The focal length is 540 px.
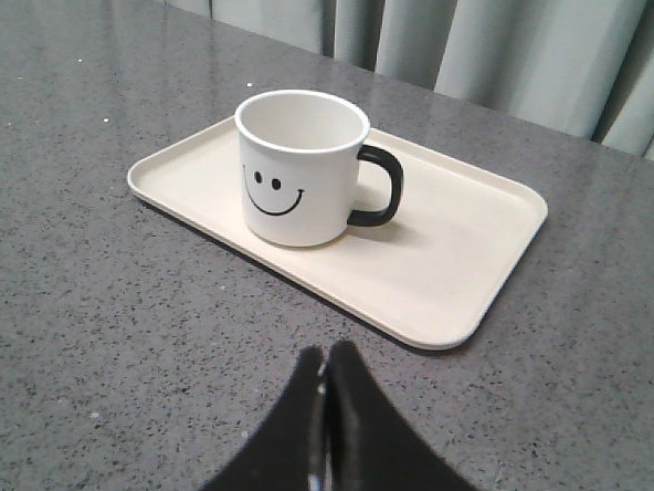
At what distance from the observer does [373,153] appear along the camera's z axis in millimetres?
371

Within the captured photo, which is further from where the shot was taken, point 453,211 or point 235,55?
point 235,55

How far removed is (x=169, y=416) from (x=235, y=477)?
9.68 inches

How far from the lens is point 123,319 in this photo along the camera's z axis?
344mm

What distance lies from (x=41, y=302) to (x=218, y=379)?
0.429 feet

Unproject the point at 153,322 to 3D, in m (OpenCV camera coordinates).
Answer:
(-0.109, 0.048, 0.344)

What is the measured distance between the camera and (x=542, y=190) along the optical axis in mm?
501

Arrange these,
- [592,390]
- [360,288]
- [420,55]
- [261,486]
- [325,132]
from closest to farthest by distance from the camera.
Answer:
[261,486] < [592,390] < [360,288] < [325,132] < [420,55]

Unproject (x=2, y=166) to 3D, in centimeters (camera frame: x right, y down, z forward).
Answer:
(-27.4, -6.7, 46.3)

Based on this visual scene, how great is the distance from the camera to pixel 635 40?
538 mm

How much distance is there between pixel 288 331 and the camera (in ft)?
1.138

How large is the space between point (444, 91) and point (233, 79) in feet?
0.832

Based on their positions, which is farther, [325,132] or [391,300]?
[325,132]

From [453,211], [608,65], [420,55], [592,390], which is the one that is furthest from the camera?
[420,55]

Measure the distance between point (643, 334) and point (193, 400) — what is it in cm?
29.5

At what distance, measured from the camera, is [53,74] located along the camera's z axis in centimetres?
60.7

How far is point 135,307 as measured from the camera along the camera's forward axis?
35.2 cm

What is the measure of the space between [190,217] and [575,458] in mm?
293

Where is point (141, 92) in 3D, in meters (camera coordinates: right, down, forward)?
(-0.201, -0.166, 0.591)

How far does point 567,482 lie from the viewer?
0.932 ft

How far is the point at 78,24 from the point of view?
2.400 ft

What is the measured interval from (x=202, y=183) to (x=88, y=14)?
1.523 ft

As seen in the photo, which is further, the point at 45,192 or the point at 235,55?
the point at 235,55
